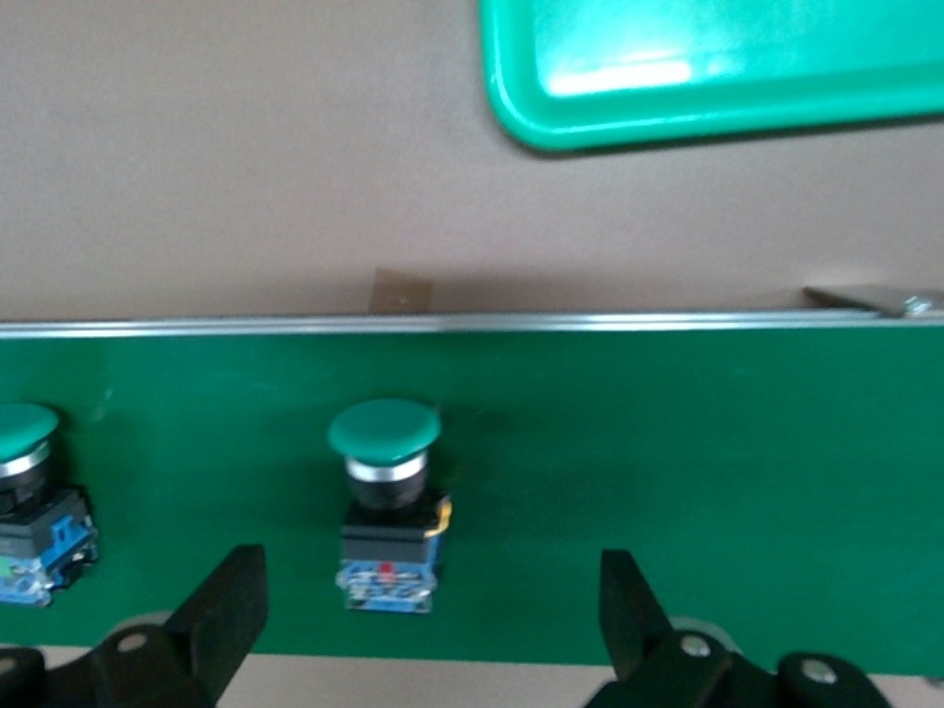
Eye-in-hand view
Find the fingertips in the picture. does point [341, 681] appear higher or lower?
Point [341, 681] is lower in the picture.
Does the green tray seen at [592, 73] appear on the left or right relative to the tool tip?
To center on the green tray seen at [592, 73], the arm must translate right.
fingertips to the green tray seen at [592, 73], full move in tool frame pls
The hand-frame displacement from the fingertips to the green tray seen at [592, 73] is 6 cm right, 17 cm up and 10 cm forward.
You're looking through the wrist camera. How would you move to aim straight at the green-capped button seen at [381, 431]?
The lateral and vertical move bringing the gripper in line with the green-capped button seen at [381, 431] is 2 cm left and 3 cm up.
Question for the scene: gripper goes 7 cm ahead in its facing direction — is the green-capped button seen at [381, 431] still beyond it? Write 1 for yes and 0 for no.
0
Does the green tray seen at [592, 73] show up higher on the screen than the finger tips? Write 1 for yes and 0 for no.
1.
